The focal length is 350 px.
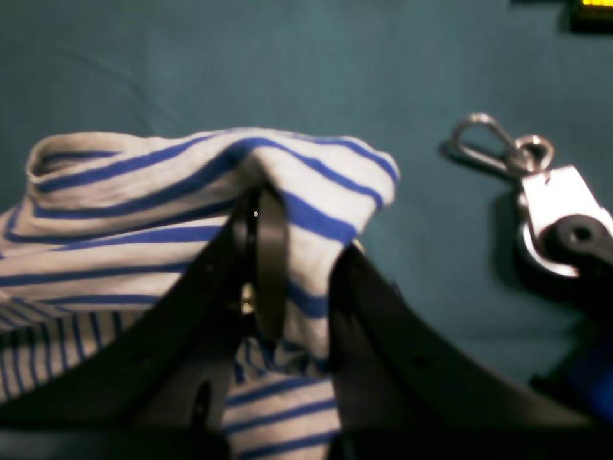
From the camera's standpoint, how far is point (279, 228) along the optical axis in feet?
0.302

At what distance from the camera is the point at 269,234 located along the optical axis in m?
0.091

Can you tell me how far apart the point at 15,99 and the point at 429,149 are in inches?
12.51

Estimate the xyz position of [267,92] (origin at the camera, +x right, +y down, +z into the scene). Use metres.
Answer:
(-0.023, -0.081, 0.204)

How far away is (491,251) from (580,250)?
3.8 cm

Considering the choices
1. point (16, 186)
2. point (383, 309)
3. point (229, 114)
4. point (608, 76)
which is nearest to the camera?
point (383, 309)

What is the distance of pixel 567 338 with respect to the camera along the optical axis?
0.532 ft

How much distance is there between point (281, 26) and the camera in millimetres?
203

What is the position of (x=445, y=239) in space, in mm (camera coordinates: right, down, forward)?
(68, 5, 177)

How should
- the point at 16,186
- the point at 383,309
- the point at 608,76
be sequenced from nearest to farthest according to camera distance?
the point at 383,309
the point at 608,76
the point at 16,186

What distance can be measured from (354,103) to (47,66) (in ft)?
0.803

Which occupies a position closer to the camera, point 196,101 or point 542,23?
point 542,23

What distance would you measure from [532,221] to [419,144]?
62mm

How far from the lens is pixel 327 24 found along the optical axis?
0.643 ft

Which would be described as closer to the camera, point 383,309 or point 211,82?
point 383,309

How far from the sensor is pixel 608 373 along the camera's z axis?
131 mm

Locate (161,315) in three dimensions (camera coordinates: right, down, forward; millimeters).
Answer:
(-28, 16, 66)

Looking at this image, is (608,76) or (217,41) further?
(217,41)

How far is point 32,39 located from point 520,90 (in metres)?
0.345

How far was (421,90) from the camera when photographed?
0.181m

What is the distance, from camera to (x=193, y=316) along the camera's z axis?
0.065 meters

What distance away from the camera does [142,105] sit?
0.230 metres
